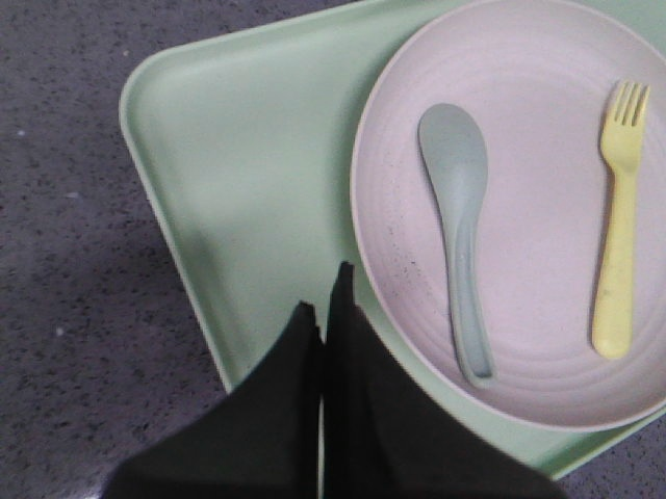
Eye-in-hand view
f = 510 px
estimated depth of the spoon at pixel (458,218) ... 26.4 cm
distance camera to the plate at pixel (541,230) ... 28.7 cm
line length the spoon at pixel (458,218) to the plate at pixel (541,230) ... 5.7 cm
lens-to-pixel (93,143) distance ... 24.3 cm
